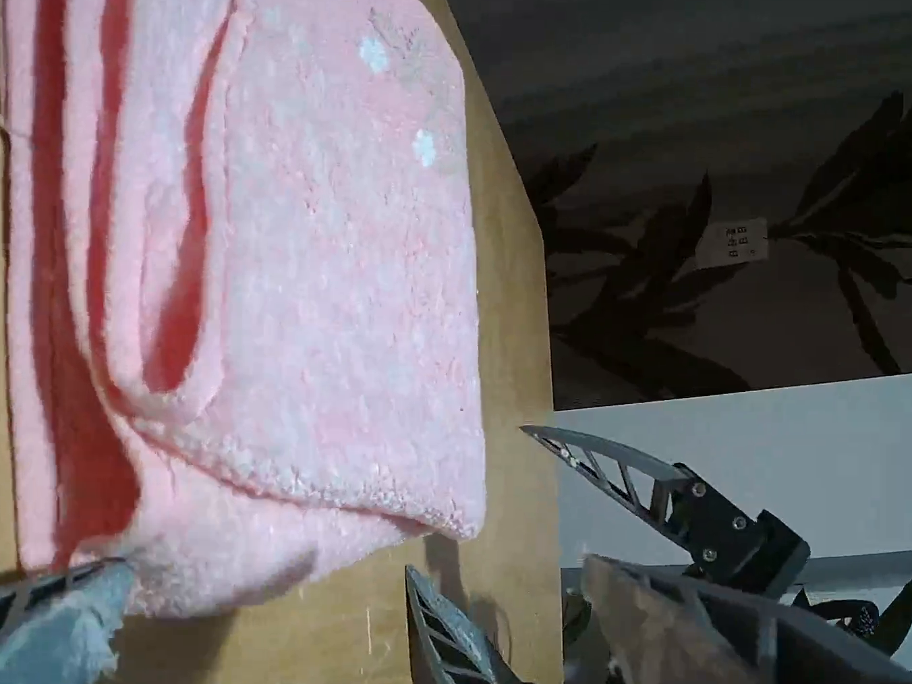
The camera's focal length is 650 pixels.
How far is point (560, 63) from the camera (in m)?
1.093
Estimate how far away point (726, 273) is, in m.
1.152
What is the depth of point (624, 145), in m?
1.264
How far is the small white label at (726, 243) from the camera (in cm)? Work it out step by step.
Physical size ~ 12.4 cm
Edges: (697, 246), (767, 239)
Size in the image = sqrt((767 - 697)**2 + (246 - 239)**2) = 70 px
Depth = focal length * physical size / size in the image = 650 * 12.4 / 70 = 115.1 cm
